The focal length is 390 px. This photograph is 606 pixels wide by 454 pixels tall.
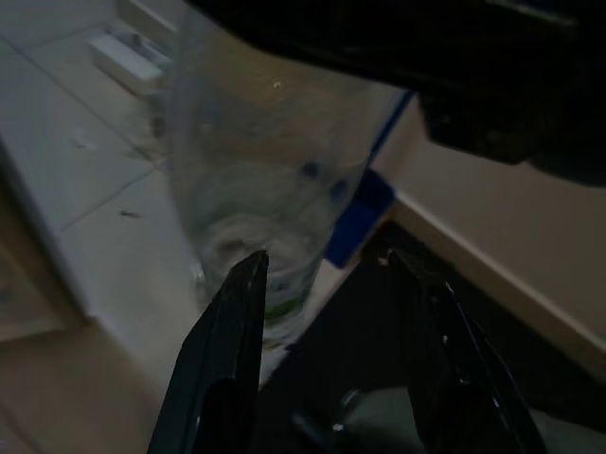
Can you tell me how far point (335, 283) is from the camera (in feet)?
3.242

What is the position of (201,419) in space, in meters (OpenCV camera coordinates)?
(-0.017, 0.031, 0.062)

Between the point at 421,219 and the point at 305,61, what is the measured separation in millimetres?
1092

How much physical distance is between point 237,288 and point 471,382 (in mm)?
50

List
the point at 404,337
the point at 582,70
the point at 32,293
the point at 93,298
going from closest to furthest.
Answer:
1. the point at 582,70
2. the point at 404,337
3. the point at 32,293
4. the point at 93,298

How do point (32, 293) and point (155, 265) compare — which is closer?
point (32, 293)

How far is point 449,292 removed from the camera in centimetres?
8.3

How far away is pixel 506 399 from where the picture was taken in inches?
2.54

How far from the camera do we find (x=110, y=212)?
0.918 metres

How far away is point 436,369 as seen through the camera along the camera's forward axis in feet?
0.242

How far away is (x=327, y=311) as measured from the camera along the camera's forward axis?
0.939 metres

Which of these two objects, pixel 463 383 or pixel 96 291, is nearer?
pixel 463 383

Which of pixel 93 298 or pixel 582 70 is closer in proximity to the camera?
pixel 582 70

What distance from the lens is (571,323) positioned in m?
1.012

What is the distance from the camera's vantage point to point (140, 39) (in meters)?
1.107

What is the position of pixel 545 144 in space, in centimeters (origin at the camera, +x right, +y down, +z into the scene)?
(4.5, -1.5, 7.1)

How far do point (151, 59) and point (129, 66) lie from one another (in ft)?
0.218

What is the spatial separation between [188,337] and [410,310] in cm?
4.9

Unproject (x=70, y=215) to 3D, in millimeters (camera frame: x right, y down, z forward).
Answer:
(-546, -24, 889)

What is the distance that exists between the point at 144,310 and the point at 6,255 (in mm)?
432

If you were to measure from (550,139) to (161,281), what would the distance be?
899 millimetres

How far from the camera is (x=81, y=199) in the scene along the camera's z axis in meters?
0.914

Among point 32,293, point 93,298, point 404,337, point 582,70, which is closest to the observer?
point 582,70
